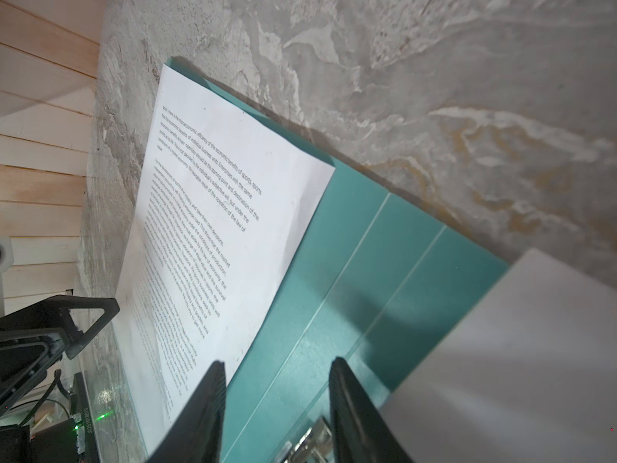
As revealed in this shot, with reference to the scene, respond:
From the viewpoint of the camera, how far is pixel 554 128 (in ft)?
0.25

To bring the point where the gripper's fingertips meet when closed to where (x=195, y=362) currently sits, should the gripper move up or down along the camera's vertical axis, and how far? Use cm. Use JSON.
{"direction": "down", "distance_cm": 4.0}

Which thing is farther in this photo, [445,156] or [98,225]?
[98,225]

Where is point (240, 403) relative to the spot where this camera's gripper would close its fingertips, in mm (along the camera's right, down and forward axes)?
(-25, 44, 53)

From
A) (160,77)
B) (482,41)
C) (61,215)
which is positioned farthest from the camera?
(61,215)

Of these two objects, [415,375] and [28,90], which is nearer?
[415,375]

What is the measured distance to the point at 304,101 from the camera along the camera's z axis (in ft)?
0.40

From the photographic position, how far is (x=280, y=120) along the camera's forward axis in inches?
5.18

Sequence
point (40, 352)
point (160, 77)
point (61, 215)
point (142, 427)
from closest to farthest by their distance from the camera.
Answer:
point (40, 352) < point (160, 77) < point (142, 427) < point (61, 215)

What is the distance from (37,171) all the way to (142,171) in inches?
15.42

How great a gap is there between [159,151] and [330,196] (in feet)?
0.61

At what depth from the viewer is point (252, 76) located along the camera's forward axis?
146 mm

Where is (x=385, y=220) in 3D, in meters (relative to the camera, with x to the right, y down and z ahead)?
(0.027, -0.004, 0.100)

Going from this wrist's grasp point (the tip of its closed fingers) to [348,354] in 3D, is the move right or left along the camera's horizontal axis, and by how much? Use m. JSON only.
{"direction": "right", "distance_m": 0.030}

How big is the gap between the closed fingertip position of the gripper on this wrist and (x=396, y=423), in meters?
0.05

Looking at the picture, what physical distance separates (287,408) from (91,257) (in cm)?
43.8

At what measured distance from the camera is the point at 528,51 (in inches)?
3.10

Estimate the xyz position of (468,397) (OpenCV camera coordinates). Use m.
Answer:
(0.047, 0.046, 0.086)

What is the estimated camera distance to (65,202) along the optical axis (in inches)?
18.66

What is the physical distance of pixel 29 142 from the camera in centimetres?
39.7

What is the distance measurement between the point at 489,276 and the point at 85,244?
1.824 feet

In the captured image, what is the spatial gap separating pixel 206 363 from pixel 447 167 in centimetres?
17.4

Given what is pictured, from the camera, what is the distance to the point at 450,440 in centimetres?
8.8

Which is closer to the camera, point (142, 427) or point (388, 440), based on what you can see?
point (388, 440)

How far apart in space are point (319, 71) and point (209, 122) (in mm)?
89

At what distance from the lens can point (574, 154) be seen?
74 mm

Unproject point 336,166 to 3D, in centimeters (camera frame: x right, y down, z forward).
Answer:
(1.1, -2.6, 11.2)
